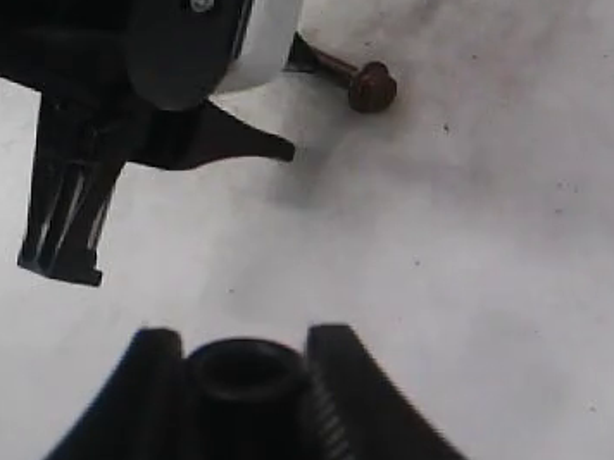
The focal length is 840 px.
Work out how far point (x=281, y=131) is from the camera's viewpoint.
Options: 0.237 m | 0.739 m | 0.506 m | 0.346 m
0.346 m
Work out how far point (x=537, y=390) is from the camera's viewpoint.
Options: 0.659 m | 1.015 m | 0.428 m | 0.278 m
0.278 m
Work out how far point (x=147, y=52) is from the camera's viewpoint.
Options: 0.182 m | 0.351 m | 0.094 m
0.182 m
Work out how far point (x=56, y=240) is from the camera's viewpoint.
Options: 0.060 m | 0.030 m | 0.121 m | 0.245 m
0.245 m
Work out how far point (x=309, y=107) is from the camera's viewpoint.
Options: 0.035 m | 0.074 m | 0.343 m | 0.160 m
0.343 m
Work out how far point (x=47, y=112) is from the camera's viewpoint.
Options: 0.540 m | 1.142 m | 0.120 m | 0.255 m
0.255 m
